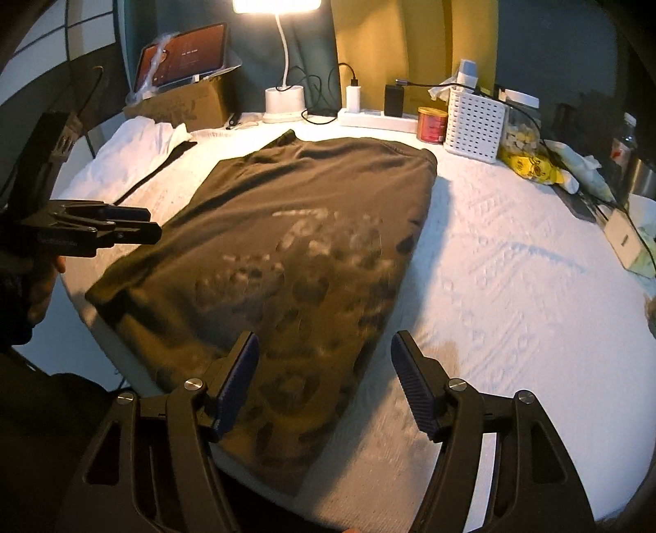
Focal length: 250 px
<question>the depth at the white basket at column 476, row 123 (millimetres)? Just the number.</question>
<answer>302</answer>
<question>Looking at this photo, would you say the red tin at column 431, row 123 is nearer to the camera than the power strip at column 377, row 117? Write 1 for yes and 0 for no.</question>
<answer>1</answer>
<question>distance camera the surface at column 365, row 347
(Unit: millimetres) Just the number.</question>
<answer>132</answer>
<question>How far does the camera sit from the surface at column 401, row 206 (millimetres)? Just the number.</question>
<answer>212</answer>
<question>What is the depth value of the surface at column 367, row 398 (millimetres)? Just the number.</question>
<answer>128</answer>
